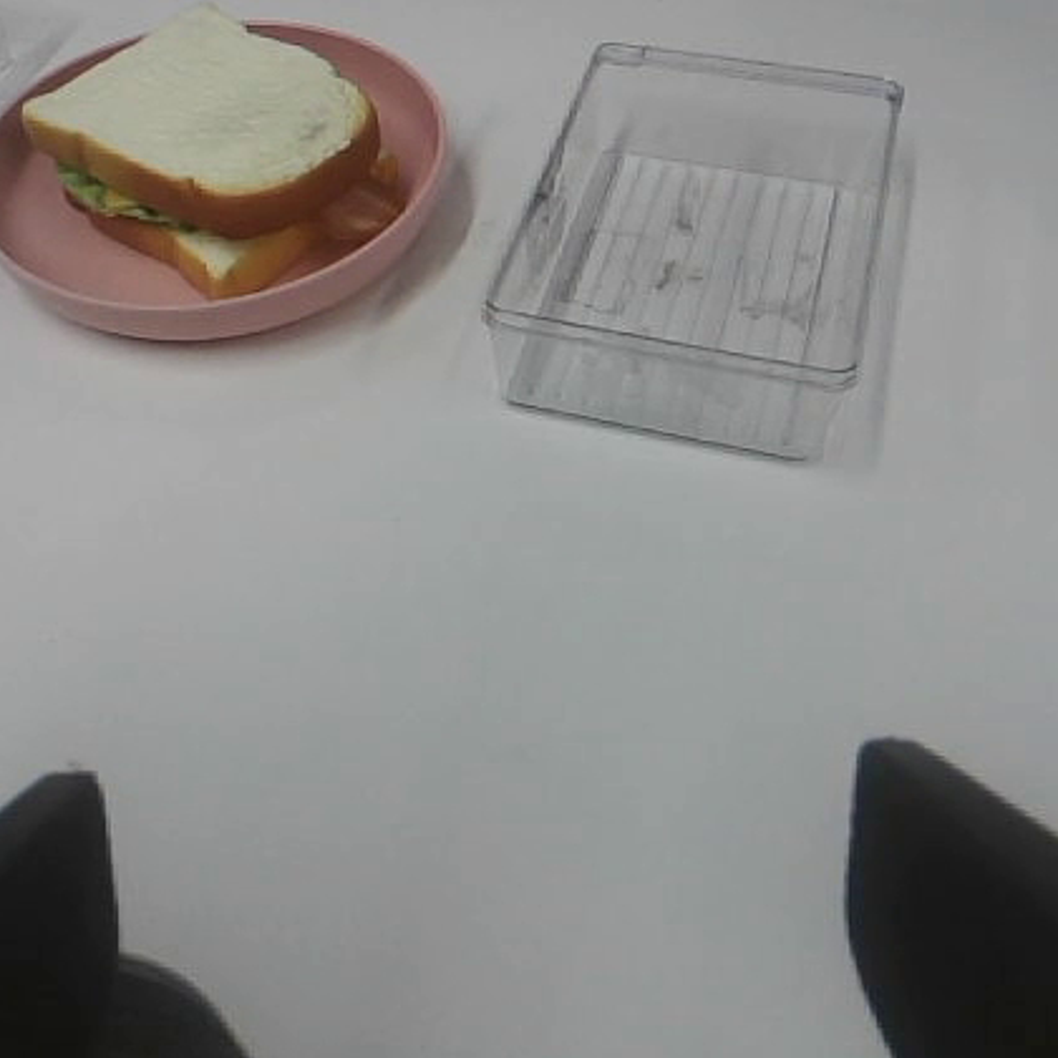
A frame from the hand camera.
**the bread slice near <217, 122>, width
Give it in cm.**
12.3

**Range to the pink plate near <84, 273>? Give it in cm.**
52.6

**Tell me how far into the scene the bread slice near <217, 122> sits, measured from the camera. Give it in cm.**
51.3

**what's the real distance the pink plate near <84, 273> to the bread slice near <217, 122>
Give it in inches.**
3.3

